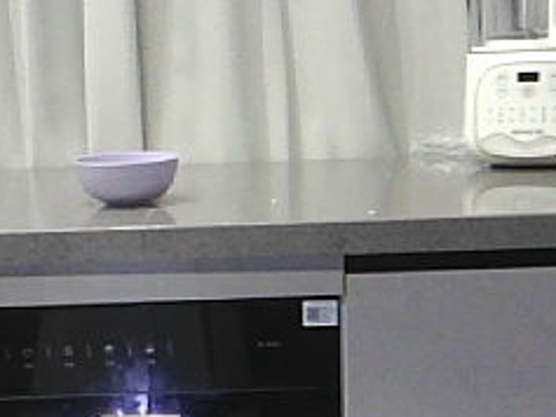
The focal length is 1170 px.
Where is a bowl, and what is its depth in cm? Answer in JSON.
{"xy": [116, 179], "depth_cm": 140.8}
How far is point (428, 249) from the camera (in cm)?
130.0
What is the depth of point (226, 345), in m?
1.349
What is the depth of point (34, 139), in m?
1.900
